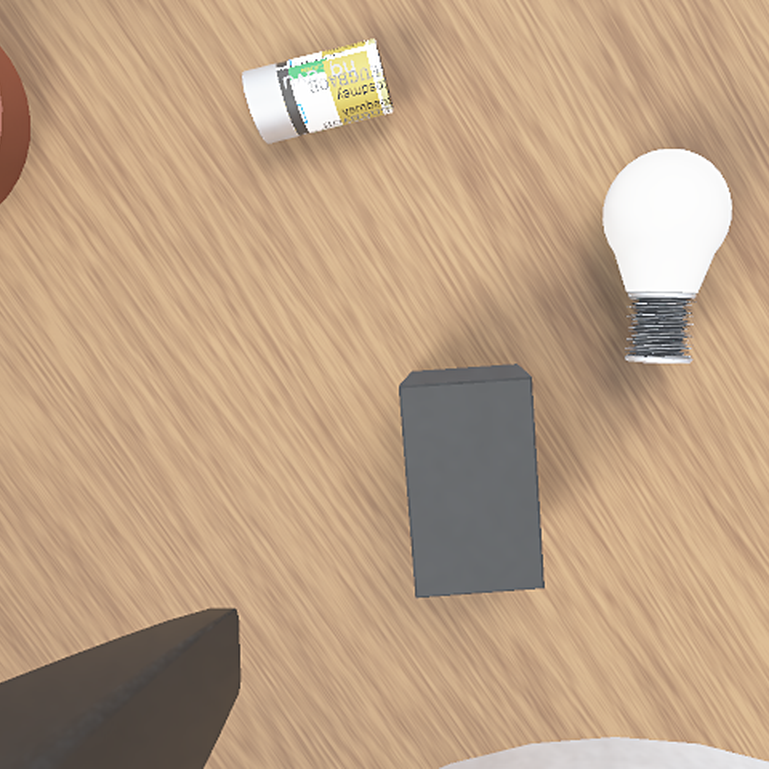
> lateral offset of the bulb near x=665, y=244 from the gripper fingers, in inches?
right 2.2
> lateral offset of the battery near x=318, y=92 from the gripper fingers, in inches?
left 2.6
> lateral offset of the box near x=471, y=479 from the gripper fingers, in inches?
left 0.4
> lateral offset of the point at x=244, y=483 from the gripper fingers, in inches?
left 4.1
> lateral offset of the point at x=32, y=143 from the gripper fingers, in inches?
left 7.2
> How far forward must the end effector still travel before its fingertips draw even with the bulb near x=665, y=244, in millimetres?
121
